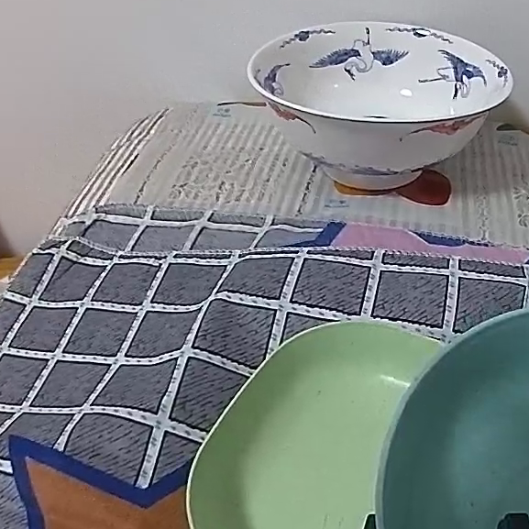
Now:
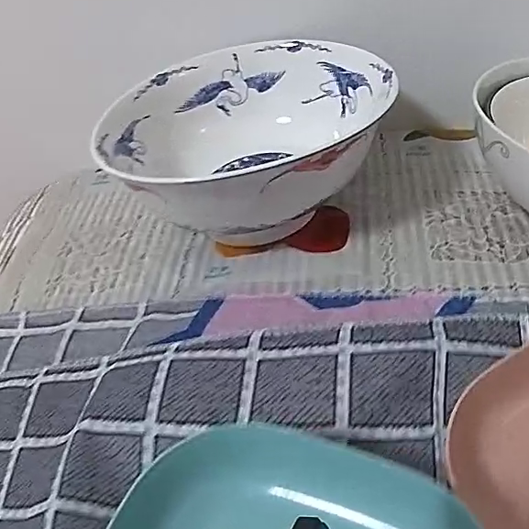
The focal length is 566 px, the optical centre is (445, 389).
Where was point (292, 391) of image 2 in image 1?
[409, 297]
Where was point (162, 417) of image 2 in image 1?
[295, 299]
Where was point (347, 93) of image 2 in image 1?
[461, 80]
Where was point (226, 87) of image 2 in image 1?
[355, 55]
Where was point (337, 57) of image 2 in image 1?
[457, 49]
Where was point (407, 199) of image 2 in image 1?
[498, 176]
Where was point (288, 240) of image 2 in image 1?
[399, 190]
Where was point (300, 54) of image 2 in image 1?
[424, 40]
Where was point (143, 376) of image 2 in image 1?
[278, 266]
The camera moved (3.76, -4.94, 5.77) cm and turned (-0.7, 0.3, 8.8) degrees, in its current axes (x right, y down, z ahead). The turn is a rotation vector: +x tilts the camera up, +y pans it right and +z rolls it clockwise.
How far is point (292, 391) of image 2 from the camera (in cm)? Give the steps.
Same point in image 1: (409, 297)
Lens distortion: small
With the camera's turn undone = (409, 297) rotated by (0.7, -0.3, -8.8) degrees = (392, 297)
Disparity in x = 392 − 292 = 100 px
Pixels from centre = 392 − 445 = -53 px
Depth = (focal length × move right − pixels from centre × move ahead) ÷ disparity = (566 × 3.76 − (-53) × 5.77) ÷ 100 = (2128.16 − (-305.81)) ÷ 100 = 2433.97 ÷ 100 = 24.3 cm
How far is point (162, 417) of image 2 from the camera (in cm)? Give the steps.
Same point in image 1: (295, 299)
Lens distortion: too large to triangulate
Depth by eye ≈ 22.3 cm
